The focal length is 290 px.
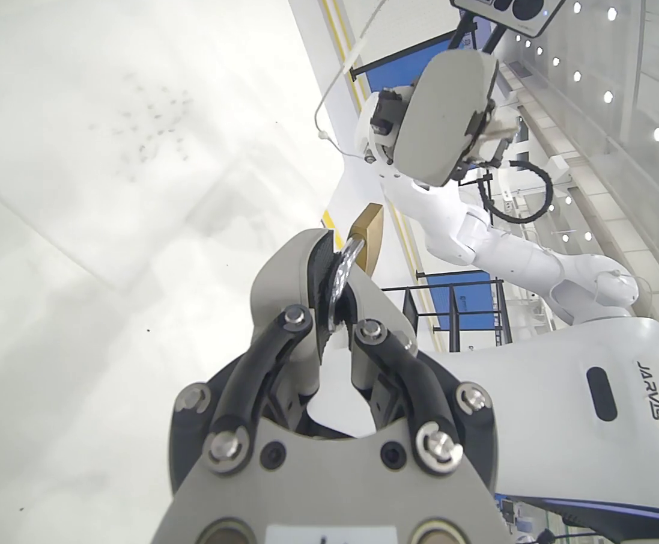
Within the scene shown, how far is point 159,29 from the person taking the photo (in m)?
0.28

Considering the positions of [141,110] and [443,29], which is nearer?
[141,110]

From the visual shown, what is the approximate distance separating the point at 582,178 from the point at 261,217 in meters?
7.33

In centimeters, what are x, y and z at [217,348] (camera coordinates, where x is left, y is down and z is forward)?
(13.3, 9.1, 35.0)

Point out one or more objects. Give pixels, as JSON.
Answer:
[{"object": "steel shackle", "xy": [342, 264]}]

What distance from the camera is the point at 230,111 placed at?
379 mm

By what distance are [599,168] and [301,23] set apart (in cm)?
643.3

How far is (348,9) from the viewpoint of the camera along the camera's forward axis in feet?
7.76

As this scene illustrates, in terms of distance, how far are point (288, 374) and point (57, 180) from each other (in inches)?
9.87

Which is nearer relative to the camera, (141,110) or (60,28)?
(60,28)

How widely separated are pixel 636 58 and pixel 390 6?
4950 mm

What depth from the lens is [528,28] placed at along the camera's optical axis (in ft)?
0.54

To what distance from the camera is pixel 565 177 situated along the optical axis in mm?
5426

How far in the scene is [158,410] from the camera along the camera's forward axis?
28.1 cm

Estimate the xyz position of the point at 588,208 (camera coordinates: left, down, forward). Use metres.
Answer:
(-4.976, -1.209, 5.082)

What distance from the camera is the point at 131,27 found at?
10.12 inches

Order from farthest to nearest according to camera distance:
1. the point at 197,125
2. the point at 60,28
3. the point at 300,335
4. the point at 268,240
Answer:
the point at 268,240
the point at 197,125
the point at 60,28
the point at 300,335

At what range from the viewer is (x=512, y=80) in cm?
633.9
